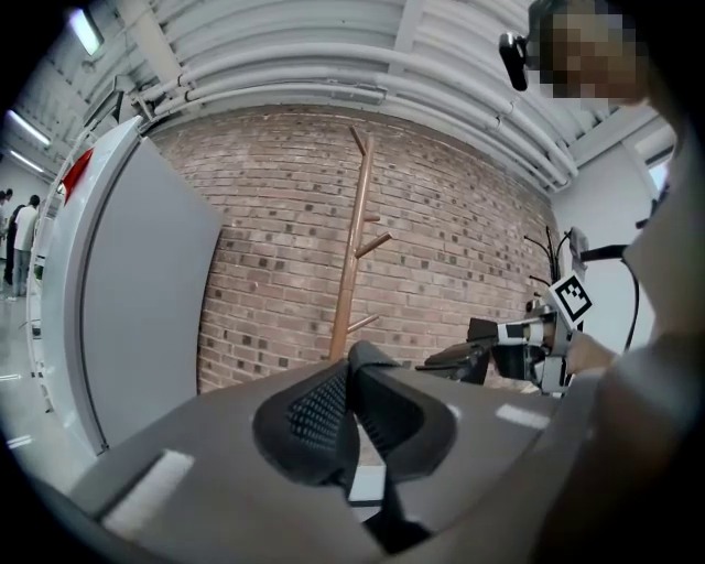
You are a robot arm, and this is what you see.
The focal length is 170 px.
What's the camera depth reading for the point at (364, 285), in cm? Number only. 70
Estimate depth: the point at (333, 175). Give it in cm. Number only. 76
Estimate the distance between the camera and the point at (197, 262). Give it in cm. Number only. 51
